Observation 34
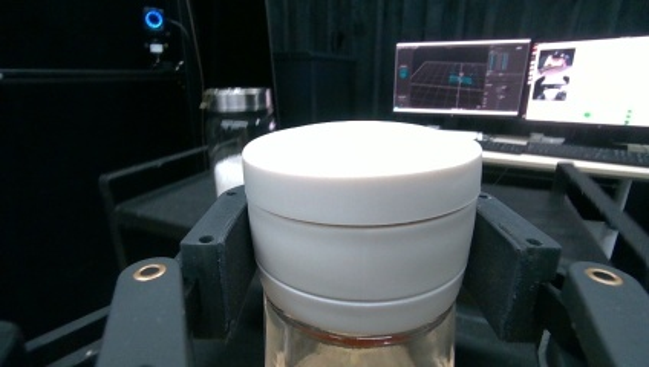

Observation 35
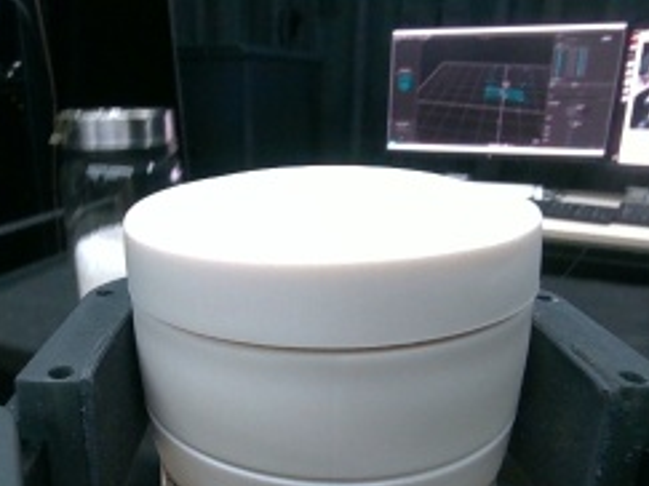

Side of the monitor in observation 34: right.
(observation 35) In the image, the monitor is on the right.
